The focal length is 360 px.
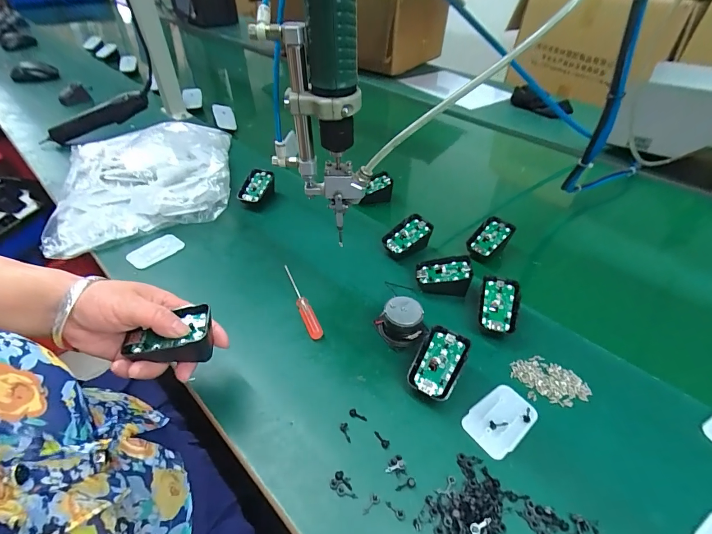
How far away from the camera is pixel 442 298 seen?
0.455m

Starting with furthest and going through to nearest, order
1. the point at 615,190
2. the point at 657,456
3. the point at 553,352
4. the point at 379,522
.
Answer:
the point at 615,190
the point at 553,352
the point at 657,456
the point at 379,522

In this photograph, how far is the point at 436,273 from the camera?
45.7 centimetres

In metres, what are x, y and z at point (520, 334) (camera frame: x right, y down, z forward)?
(0.187, 0.077, 0.409)

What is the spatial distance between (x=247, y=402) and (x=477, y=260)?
0.354 m

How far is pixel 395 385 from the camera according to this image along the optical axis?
0.366m

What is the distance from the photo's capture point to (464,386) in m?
0.365

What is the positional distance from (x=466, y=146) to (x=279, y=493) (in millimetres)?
1248

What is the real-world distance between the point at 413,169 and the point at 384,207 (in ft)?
2.807

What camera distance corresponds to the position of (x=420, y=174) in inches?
56.02

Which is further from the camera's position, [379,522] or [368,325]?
[368,325]

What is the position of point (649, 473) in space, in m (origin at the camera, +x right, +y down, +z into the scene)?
(0.255, 0.180, 0.311)

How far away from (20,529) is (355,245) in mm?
413

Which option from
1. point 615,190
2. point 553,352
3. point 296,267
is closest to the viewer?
point 553,352

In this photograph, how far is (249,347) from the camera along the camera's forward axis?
1.318ft

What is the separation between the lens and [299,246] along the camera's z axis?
538 mm

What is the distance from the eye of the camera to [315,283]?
47.4 centimetres

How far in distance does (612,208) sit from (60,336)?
33.79 inches

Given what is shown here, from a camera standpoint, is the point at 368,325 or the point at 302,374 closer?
the point at 302,374

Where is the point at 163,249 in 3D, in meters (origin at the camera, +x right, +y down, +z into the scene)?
(-0.276, -0.026, 0.515)

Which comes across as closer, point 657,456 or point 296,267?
point 657,456

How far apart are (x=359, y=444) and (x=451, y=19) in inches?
53.46

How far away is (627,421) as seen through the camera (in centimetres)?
34.5
